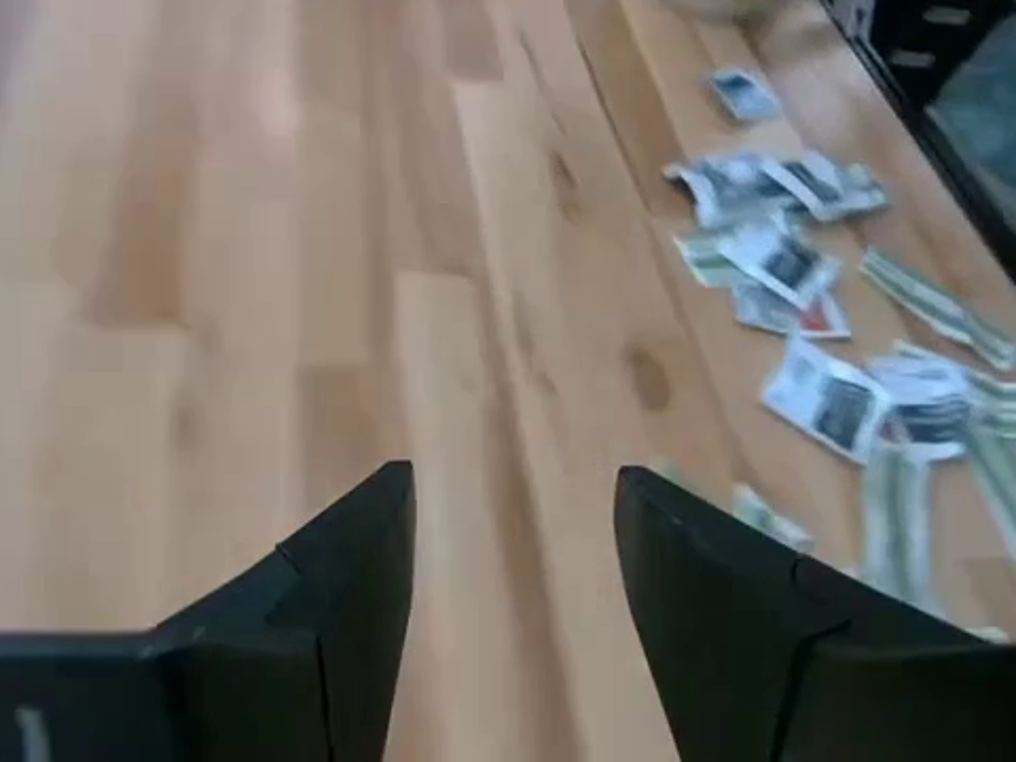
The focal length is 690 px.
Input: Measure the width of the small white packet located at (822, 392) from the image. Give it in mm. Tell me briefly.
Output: The breadth of the small white packet located at (822, 392) is about 52 mm.
